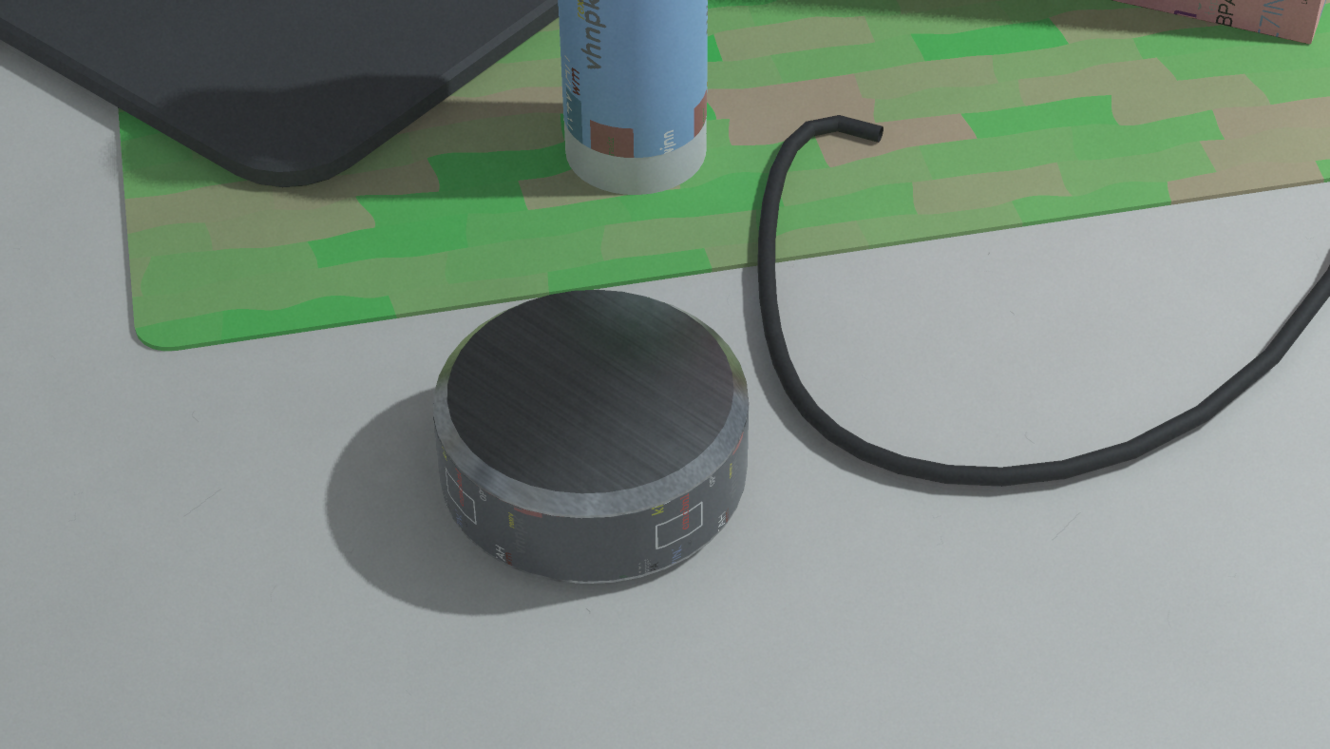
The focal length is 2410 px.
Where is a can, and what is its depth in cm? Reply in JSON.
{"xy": [592, 435], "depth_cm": 63.3}
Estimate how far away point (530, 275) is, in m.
0.73
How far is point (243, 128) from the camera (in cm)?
76.1
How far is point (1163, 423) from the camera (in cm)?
67.4
